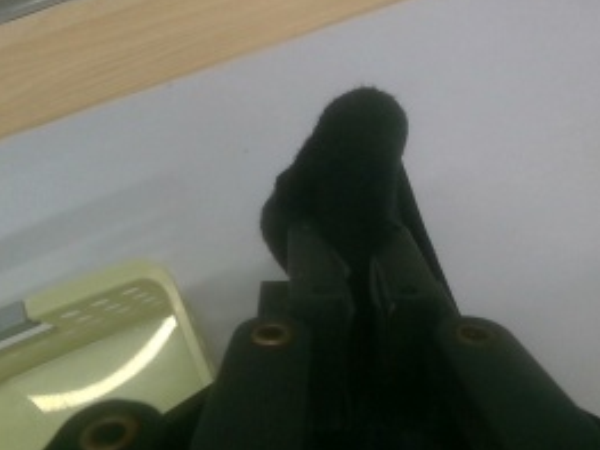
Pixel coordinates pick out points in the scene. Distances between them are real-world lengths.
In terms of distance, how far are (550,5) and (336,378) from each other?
1.233ft

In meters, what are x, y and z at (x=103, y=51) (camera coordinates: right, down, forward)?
(-0.144, -0.127, 0.360)

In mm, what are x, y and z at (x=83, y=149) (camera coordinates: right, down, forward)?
(-142, -49, 322)

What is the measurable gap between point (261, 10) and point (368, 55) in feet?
0.304

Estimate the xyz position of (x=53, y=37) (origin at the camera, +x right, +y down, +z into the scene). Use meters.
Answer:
(-0.181, -0.137, 0.360)

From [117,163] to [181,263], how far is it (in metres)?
0.079

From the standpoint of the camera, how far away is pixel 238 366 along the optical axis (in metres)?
0.066

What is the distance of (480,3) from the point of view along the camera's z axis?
35.6cm

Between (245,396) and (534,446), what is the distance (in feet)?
0.107

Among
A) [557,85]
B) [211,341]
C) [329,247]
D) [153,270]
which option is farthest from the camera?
[557,85]

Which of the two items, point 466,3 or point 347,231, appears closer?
point 347,231

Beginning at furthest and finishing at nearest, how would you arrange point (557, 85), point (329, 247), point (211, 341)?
point (557, 85)
point (211, 341)
point (329, 247)

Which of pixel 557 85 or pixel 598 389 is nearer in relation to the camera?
pixel 598 389

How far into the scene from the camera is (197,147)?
12.81 inches

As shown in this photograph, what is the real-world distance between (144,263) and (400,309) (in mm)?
169

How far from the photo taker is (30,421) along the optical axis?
285mm

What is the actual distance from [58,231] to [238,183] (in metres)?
0.117

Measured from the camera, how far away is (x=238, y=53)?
364 mm

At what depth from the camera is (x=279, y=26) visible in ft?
1.212

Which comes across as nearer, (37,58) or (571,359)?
(571,359)

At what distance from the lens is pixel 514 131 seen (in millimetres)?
336

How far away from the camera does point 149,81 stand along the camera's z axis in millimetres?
356

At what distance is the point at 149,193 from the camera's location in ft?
1.043
